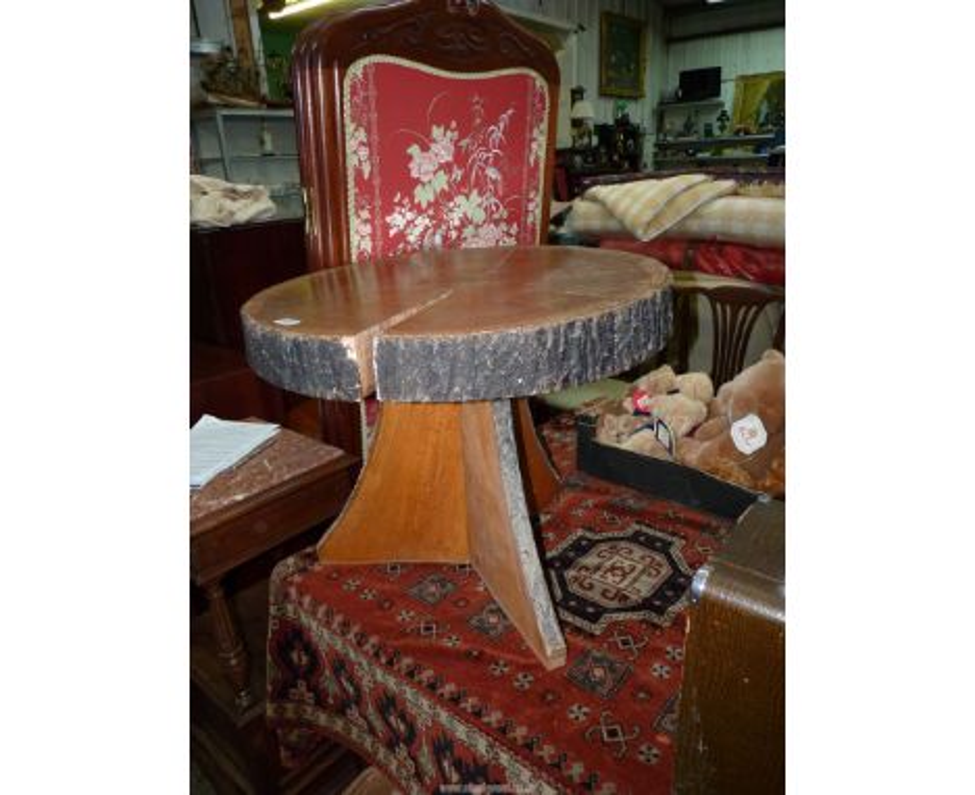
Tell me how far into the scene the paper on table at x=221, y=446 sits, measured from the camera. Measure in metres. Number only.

1.280

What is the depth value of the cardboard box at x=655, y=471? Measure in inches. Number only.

48.8

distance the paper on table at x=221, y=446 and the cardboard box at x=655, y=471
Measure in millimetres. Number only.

695

